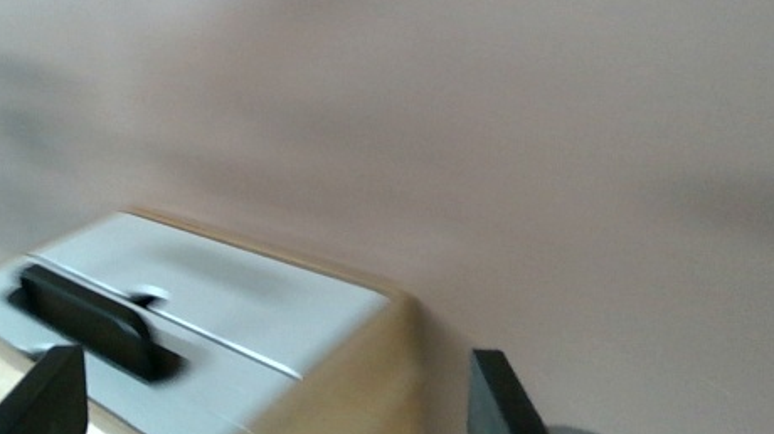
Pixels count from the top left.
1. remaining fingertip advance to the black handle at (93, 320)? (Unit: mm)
~253 mm.
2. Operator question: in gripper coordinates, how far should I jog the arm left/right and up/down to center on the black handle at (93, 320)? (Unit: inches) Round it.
Left: 6 in; down: 4 in.
